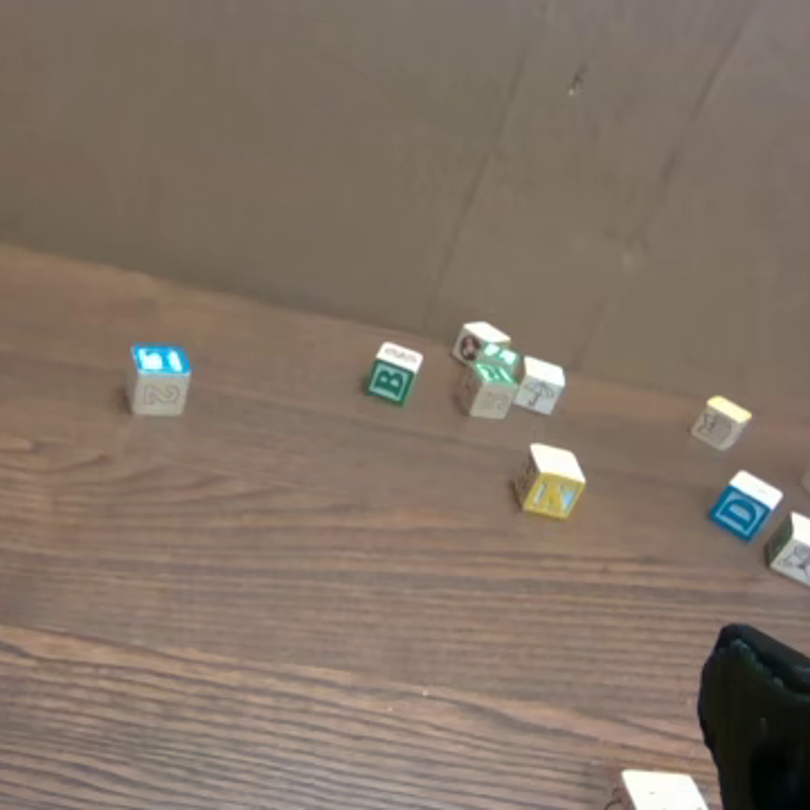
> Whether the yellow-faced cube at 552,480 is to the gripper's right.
yes
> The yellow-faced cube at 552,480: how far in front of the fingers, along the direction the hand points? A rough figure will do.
about 30 cm
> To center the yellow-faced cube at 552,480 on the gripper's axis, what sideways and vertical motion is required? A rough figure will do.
14 cm to the right and 16 cm down
